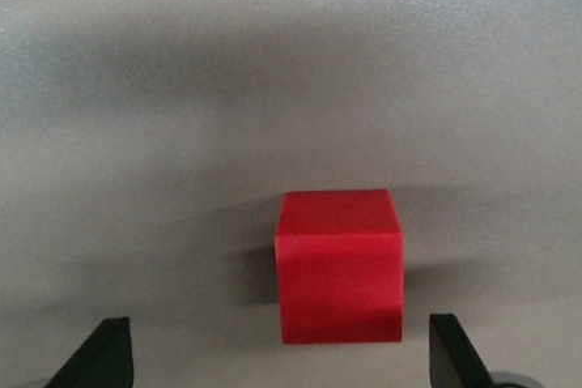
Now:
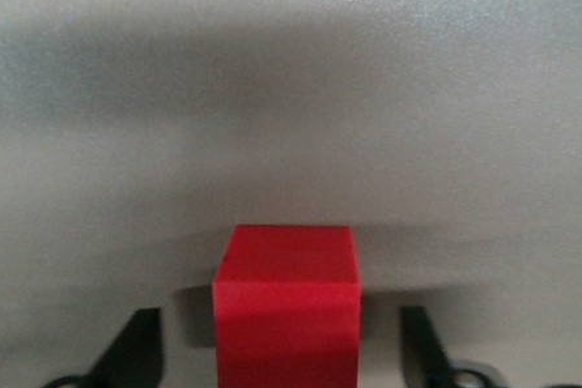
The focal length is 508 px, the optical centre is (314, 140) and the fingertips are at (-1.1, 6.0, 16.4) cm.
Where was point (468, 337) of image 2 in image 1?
[498, 287]
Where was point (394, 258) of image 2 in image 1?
[428, 216]
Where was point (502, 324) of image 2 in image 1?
[529, 274]
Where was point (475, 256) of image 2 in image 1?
[501, 212]
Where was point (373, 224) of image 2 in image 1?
[408, 186]
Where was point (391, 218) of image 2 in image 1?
[425, 181]
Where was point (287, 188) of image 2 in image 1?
[329, 157]
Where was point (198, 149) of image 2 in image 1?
[236, 128]
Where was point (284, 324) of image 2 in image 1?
[338, 272]
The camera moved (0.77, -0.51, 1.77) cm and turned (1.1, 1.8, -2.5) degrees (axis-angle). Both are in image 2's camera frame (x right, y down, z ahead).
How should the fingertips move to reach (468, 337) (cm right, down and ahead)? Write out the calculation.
Same point in image 1: (498, 287)
Lens distortion: small
Without the rotation = (498, 287) rotated by (-1.1, -1.8, 2.5) degrees = (474, 304)
Parallax in y = 304 - 337 = -33 px
Pixels from centre = 304 - 140 = 164 px
Depth = (focal length · move down - pixels from centre · move ahead) / parallax = (508 · (-0.51) - 164 · 1.77) / (-33) = (-259.08 - 290.28) / (-33) = -549.36 / (-33) = 16.6 cm
Right of the camera = (x - centre x) · depth / focal length = (468 - 314) · 16.6 / 508 = 5.0 cm
Down from the camera = (y - centre y) · depth / focal length = (337 - 140) · 16.6 / 508 = 6.4 cm
Offset = (right, down, depth) - fingertips = (5.0, 6.4, 16.6) - (-1.1, 6.0, 16.4) = (6.1, 0.4, 0.2) cm
Between the fingers? no
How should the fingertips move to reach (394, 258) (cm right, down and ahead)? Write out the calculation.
Same point in image 1: (428, 216)
Lens distortion: small
Without the rotation = (428, 216) rotated by (-1.1, -1.8, 2.5) degrees = (408, 230)
Parallax in y = 230 - 258 = -28 px
Pixels from centre = 230 - 140 = 90 px
Depth = (focal length · move down - pixels from centre · move ahead) / parallax = (508 · (-0.51) - 90 · 1.77) / (-28) = (-259.08 - 159.3) / (-28) = -418.38 / (-28) = 14.9 cm
Right of the camera = (x - centre x) · depth / focal length = (394 - 314) · 14.9 / 508 = 2.3 cm
Down from the camera = (y - centre y) · depth / focal length = (258 - 140) · 14.9 / 508 = 3.5 cm
Offset = (right, down, depth) - fingertips = (2.3, 3.5, 14.9) - (-1.1, 6.0, 16.4) = (3.4, -2.5, -1.5) cm
Between the fingers? no
